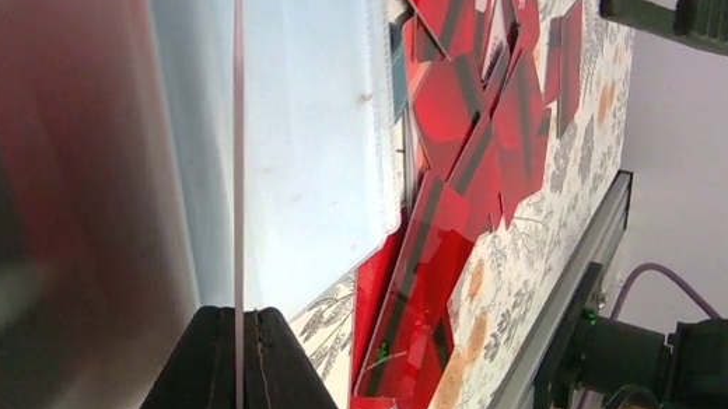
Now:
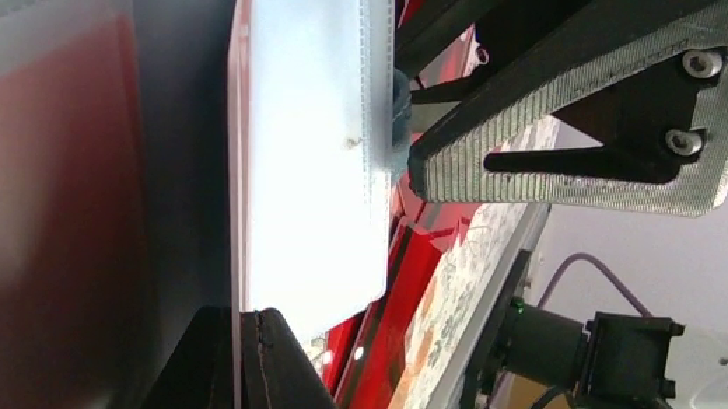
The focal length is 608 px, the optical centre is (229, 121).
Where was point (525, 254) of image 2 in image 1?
[596, 266]
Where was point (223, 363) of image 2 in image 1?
on the gripper
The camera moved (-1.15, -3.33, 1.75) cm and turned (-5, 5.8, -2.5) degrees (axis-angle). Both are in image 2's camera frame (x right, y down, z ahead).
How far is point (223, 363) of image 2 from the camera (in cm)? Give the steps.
Same point in image 1: it moves with the camera, so can't triangulate
Estimated depth ≈ 7.6 cm
